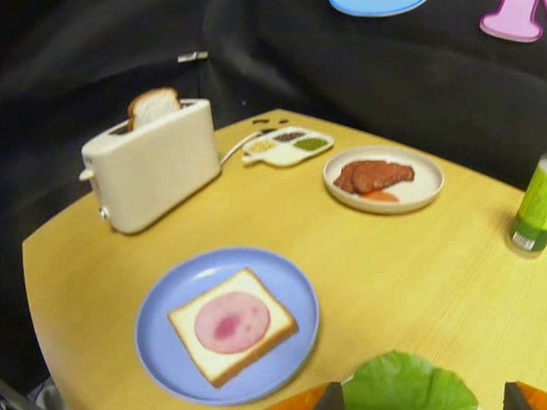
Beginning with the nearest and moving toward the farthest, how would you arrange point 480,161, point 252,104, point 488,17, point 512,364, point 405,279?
point 512,364 < point 405,279 < point 488,17 < point 480,161 < point 252,104

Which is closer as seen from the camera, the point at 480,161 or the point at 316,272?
the point at 316,272

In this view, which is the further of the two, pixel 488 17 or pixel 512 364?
pixel 488 17

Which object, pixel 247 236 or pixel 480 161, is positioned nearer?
pixel 247 236

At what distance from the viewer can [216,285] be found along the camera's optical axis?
358 mm

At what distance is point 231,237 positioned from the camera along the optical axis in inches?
18.52

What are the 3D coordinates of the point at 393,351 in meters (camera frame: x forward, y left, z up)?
(0.253, -0.098, -0.150)

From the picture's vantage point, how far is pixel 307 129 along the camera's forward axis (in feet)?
2.629

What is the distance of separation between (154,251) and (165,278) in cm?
11.6

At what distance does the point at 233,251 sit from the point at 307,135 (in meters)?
0.417

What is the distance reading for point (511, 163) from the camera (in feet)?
1.748

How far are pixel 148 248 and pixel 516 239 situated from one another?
53.1 cm

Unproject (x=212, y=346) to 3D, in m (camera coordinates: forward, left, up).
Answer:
(0.289, 0.070, -0.143)

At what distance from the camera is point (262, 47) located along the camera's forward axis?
0.942 meters

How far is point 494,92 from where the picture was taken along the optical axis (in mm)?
499

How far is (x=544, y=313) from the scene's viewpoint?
0.260 metres

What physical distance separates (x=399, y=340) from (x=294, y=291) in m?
0.127

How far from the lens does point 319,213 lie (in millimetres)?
492

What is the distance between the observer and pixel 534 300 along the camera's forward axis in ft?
0.920

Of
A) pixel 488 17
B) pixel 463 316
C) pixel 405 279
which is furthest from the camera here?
pixel 488 17

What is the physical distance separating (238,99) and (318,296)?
3.163ft

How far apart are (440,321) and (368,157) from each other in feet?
1.304

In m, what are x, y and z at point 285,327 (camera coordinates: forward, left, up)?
(0.298, -0.005, -0.130)
